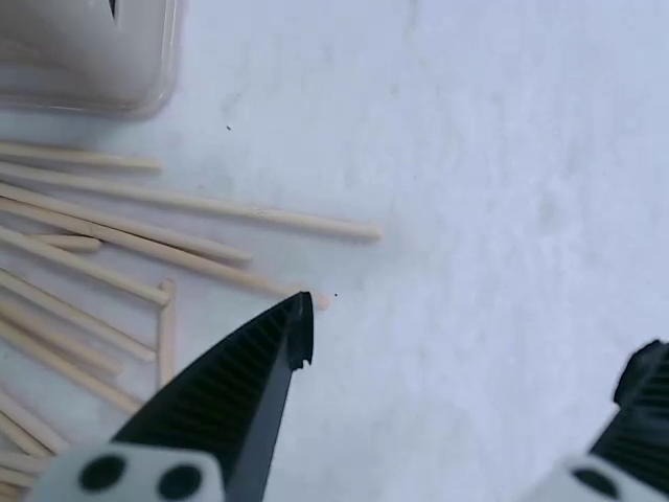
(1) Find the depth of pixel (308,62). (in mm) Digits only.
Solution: 193
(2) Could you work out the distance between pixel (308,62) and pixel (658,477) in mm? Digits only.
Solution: 174
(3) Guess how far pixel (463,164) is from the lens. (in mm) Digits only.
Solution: 190
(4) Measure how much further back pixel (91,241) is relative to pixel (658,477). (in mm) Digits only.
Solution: 121
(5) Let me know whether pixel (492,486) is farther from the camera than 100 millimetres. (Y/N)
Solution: Y
